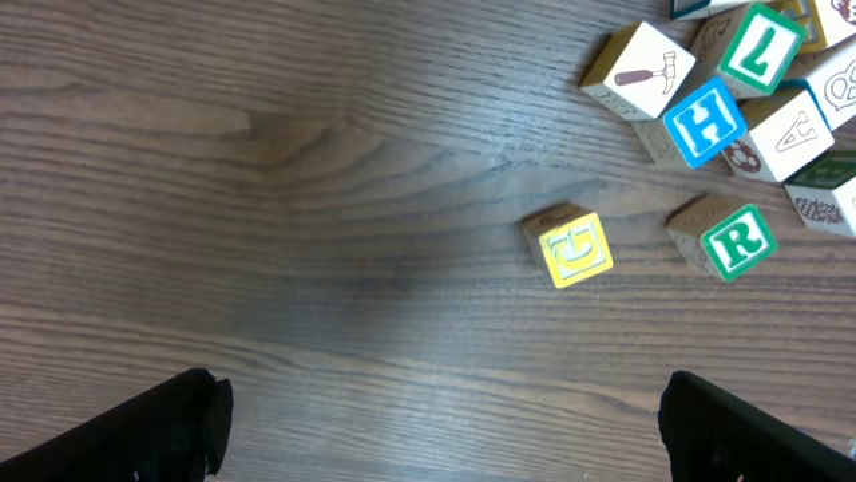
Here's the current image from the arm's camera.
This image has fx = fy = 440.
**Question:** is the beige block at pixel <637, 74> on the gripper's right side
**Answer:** Yes.

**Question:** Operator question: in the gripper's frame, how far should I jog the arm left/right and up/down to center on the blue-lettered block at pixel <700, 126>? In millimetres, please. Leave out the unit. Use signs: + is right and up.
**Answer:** 123, 33

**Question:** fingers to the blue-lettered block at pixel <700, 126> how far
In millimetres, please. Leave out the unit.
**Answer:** 180

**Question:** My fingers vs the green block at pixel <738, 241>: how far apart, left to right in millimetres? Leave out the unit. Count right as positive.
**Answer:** 151

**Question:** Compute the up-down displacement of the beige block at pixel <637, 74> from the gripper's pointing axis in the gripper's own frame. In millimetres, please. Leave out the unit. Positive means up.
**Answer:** 55

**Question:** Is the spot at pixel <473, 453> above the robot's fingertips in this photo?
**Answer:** No.

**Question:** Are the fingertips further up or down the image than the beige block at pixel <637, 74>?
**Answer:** Down.

